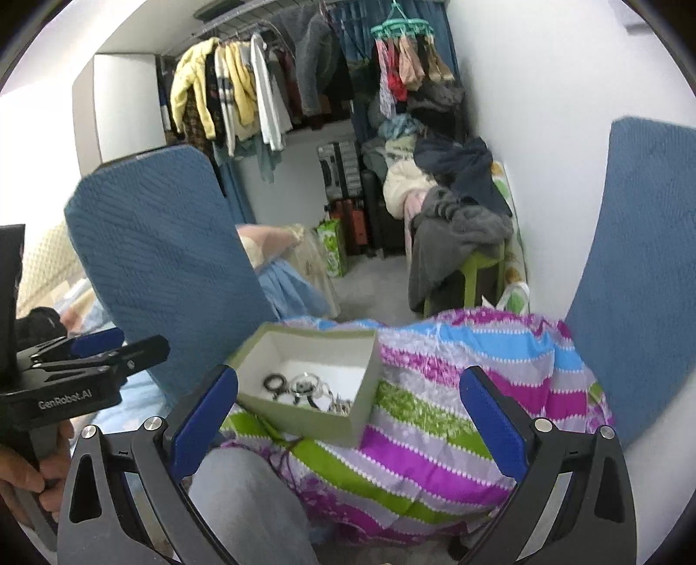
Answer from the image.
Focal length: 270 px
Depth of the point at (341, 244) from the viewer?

It's about 170.2 cm away.

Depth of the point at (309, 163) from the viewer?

It's about 218.8 cm away.

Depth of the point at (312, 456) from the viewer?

It's about 36.4 cm away.

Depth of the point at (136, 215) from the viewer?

It's about 31.4 cm away.

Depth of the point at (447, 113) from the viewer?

It's about 128.5 cm away.

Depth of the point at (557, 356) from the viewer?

It's about 40.4 cm away.

